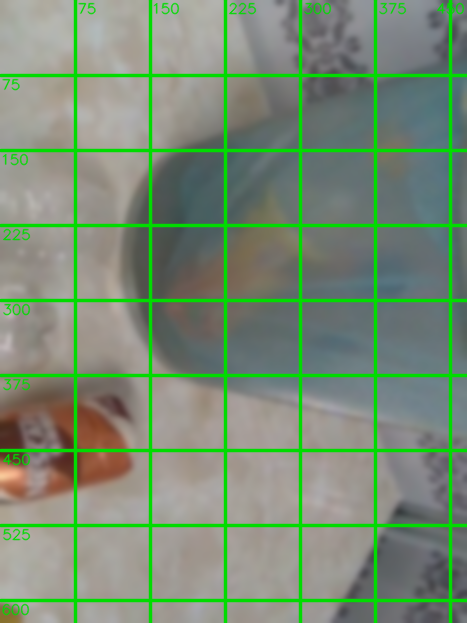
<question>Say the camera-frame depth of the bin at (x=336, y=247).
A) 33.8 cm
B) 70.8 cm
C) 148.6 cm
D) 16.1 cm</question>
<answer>A</answer>
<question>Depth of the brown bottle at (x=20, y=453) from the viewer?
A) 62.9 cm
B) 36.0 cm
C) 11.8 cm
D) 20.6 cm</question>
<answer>B</answer>
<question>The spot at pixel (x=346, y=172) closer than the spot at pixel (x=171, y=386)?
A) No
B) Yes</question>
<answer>B</answer>
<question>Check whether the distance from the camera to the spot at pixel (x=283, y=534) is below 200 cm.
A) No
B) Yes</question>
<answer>B</answer>
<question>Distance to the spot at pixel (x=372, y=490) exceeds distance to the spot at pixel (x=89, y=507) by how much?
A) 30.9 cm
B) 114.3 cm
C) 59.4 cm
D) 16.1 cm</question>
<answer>A</answer>
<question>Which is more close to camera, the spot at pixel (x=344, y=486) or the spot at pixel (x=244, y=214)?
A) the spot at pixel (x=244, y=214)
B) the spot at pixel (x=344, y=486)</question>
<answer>A</answer>
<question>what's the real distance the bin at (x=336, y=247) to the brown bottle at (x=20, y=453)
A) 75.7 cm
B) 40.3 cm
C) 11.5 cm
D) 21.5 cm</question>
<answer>D</answer>
